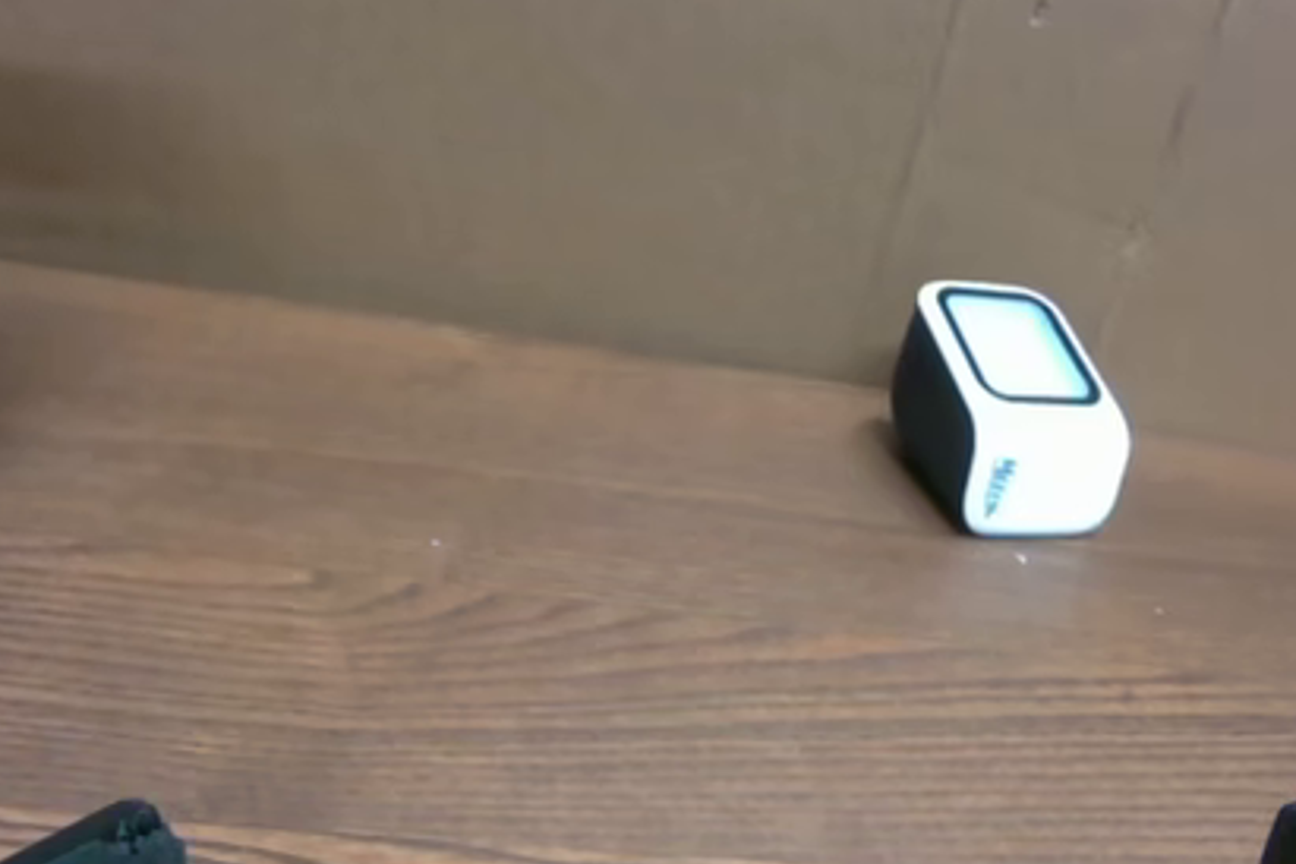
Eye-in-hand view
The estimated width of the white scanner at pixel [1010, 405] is 117 mm.
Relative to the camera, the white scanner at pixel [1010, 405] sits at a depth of 488 mm.
